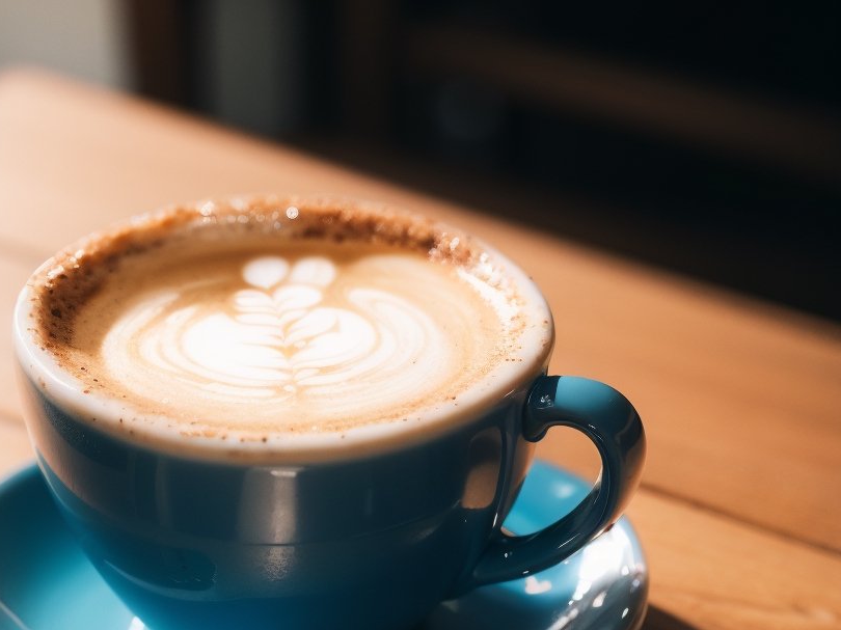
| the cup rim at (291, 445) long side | 0.10m |
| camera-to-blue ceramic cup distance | 0.36m |
